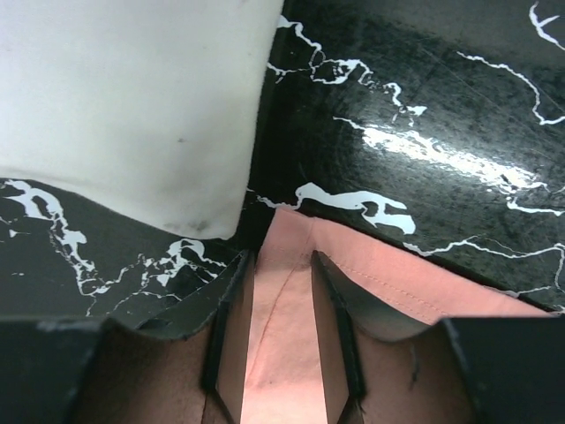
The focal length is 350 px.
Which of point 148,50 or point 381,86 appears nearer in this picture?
point 148,50

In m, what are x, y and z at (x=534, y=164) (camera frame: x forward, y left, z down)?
(0.133, -0.097, -0.020)

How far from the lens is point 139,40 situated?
0.103 m

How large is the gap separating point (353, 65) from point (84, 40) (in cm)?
9.0

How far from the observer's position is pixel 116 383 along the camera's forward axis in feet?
0.122

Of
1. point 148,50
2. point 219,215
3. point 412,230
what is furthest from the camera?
point 412,230

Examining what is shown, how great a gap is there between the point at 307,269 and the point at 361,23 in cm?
9.9

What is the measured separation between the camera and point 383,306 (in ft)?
0.289

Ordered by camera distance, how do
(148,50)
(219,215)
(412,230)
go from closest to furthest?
(148,50)
(219,215)
(412,230)

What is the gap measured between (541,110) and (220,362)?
0.460ft

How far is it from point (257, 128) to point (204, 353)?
0.098 m

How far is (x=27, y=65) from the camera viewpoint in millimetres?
108

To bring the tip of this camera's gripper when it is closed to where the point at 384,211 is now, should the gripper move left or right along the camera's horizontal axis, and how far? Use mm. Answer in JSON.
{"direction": "right", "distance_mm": 43}

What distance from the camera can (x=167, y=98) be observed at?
0.108 m

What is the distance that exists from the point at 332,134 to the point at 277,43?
39 millimetres

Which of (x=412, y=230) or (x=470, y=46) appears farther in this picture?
(x=412, y=230)

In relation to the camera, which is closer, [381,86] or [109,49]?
[109,49]

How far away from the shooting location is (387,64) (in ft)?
0.414

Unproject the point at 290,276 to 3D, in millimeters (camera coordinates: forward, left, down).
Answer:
(155, -2, 27)

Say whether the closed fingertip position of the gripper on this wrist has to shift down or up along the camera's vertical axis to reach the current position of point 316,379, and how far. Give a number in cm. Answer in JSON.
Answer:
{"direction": "down", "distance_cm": 6.2}

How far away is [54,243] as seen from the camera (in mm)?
164

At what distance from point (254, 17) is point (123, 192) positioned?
0.072m

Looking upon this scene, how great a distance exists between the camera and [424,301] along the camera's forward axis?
0.504 feet

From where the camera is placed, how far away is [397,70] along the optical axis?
0.415ft

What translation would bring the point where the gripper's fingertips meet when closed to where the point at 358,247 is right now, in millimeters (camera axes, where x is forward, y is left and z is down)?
(0, -33, -6)

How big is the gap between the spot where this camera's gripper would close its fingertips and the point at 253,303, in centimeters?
2.7

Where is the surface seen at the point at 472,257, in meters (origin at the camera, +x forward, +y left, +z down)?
(0.148, -0.081, 0.018)
